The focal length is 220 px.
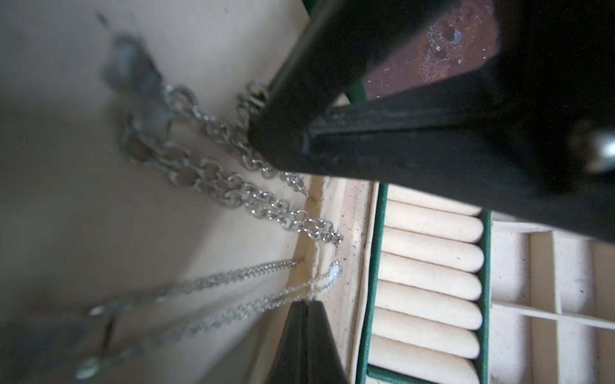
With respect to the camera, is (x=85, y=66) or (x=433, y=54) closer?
(x=85, y=66)

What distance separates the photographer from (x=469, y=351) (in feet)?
0.417

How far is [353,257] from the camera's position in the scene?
0.444 feet

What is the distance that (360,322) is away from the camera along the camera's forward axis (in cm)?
12.6

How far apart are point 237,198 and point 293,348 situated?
0.047m

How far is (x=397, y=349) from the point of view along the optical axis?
5.04 inches

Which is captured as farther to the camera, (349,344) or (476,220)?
(476,220)

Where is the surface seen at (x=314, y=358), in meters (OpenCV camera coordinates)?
(0.002, 0.047, 0.064)

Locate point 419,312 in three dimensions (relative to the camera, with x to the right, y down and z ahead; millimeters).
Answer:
(71, 72, 135)

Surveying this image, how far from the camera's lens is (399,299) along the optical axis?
0.453 ft

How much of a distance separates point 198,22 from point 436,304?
173 mm

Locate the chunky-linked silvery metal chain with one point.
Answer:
(212, 172)

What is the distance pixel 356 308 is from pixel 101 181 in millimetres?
132

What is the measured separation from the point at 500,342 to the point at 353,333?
10.1 cm

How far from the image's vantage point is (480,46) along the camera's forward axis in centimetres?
22.8

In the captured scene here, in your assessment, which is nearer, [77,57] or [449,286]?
[77,57]

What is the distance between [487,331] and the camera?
5.10 inches

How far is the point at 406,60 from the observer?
22.8cm
